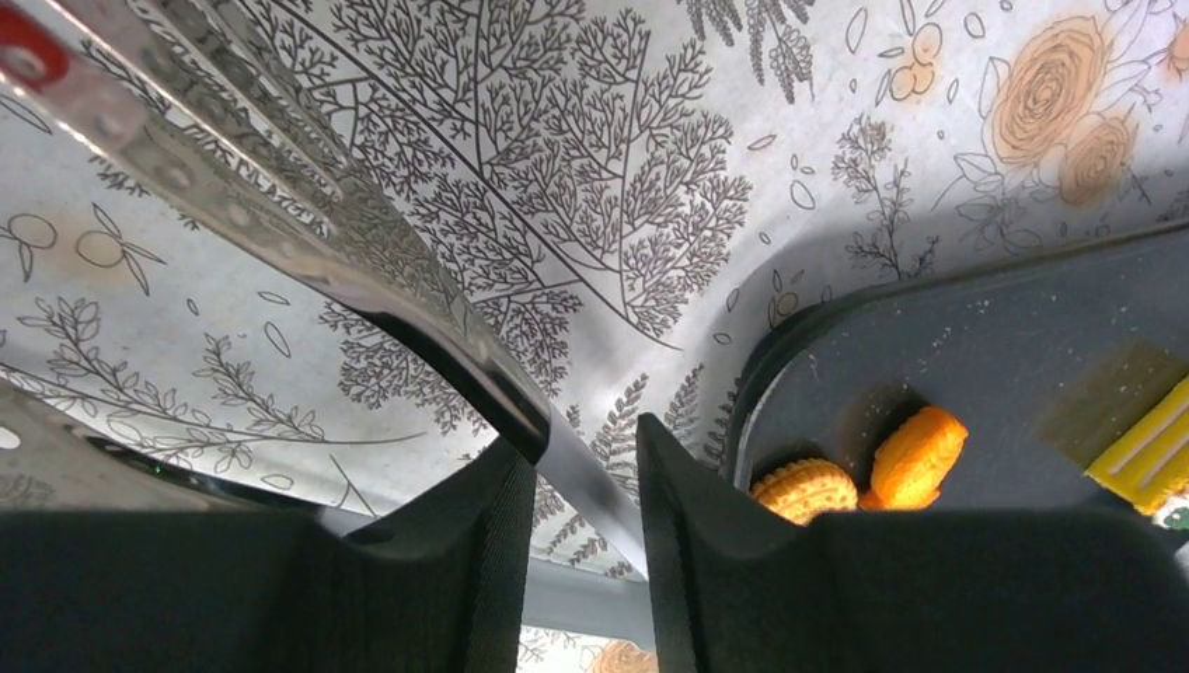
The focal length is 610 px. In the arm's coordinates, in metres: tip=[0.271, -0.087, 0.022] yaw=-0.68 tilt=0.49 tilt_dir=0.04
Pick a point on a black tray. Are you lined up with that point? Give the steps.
Black tray: at (1038, 344)
Going straight down, the gripper lands at: (570, 388)
Error right in the image ≈ 0.190 m
Error up in the image ≈ -0.028 m (measured parallel to the ground, though from here the point appears above the landing spot)
Image right, in the arm's axes = (cos(yaw), sin(yaw)) = (cos(-0.68), sin(-0.68)) = (0.778, -0.629)
Image up, in the arm's axes = (-sin(yaw), cos(yaw)) = (0.629, 0.778)
Move = error right × image right + error up × image up = 0.190 × (0.778, -0.629) + (-0.028) × (0.629, 0.778) = (0.130, -0.141) m
New position = tip + move = (0.271, -0.087) + (0.130, -0.141) = (0.401, -0.228) m
Distance to move = √(0.130² + (-0.141)²) = 0.192 m
Lined up (within 0.02 m)? 0.192 ≥ 0.02, so no
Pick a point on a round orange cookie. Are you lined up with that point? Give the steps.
Round orange cookie: at (806, 490)
Going straight down, the gripper lands at: (570, 388)
Error right in the image ≈ 0.079 m
Error up in the image ≈ -0.055 m
Image right, in the arm's axes = (cos(yaw), sin(yaw)) = (cos(-0.68), sin(-0.68)) = (0.778, -0.629)
Image up, in the arm's axes = (-sin(yaw), cos(yaw)) = (0.629, 0.778)
Move = error right × image right + error up × image up = 0.079 × (0.778, -0.629) + (-0.055) × (0.629, 0.778) = (0.027, -0.092) m
New position = tip + move = (0.271, -0.087) + (0.027, -0.092) = (0.298, -0.179) m
Distance to move = √(0.027² + (-0.092)²) = 0.096 m
Lined up (within 0.02 m)? 0.096 ≥ 0.02, so no
